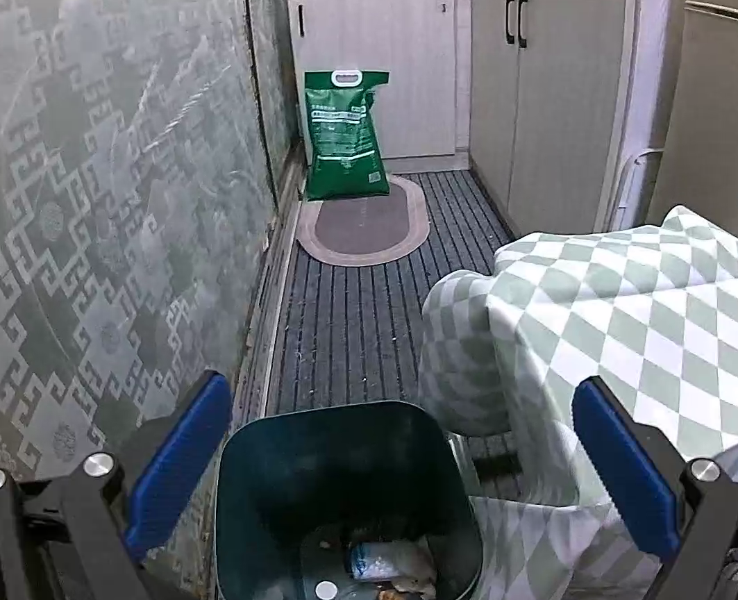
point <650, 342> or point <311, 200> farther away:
Point <311, 200>
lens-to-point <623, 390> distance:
21 centimeters
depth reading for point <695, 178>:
44 centimeters
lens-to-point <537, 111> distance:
81 centimeters
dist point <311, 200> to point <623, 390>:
126 centimeters
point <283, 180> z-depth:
121 centimeters
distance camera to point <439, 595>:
47 centimeters
